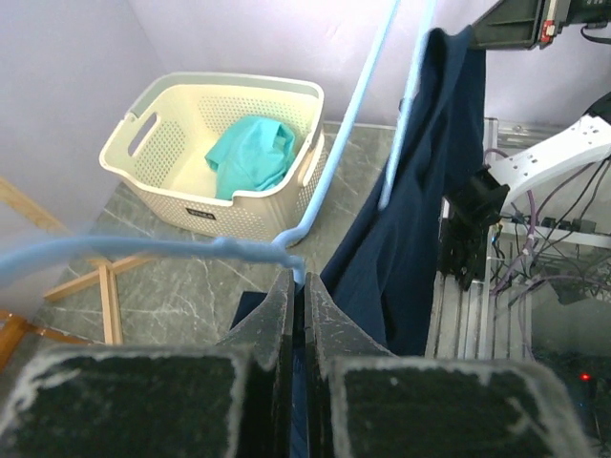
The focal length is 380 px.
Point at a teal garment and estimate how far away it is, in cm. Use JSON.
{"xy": [251, 157], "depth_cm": 72.7}
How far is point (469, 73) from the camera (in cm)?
45.8
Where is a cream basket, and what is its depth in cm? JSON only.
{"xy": [159, 143], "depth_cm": 78.7}
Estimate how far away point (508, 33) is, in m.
0.416
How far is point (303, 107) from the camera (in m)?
0.709
